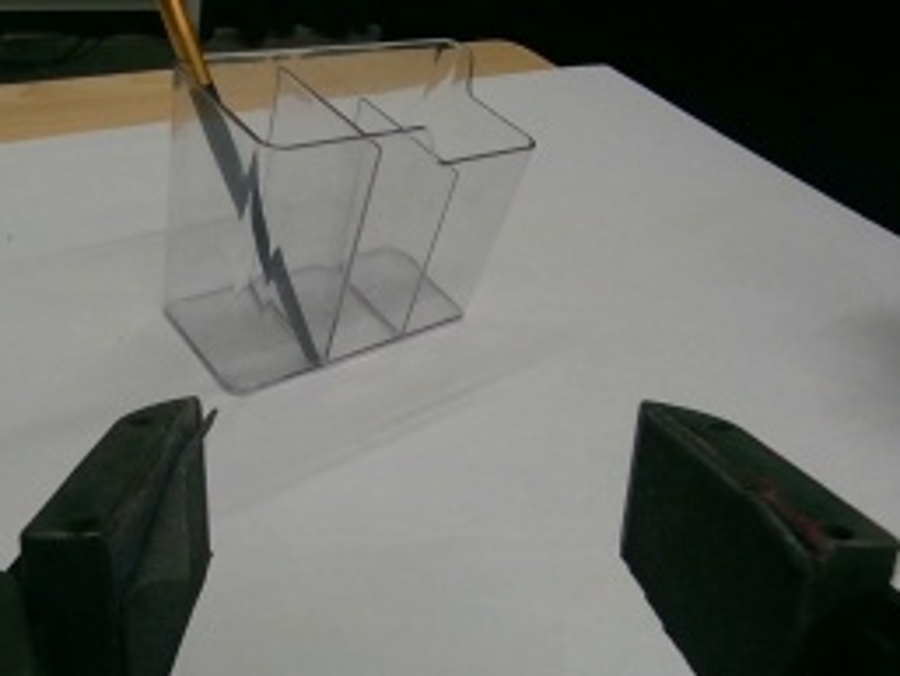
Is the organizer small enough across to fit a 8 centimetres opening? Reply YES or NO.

NO

